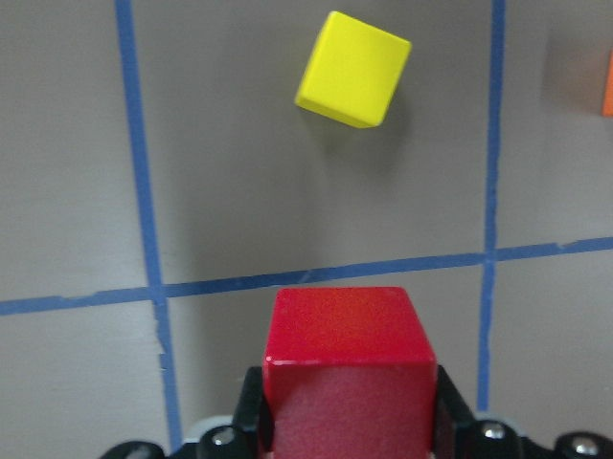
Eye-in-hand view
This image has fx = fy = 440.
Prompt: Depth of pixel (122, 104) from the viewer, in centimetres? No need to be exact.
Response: 28cm

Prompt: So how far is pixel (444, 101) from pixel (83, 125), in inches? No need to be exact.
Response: 9in

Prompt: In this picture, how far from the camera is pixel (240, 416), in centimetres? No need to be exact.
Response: 12cm

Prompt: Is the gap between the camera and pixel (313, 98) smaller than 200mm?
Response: no

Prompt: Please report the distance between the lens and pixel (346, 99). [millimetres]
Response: 253mm

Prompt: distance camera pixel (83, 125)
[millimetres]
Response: 283mm

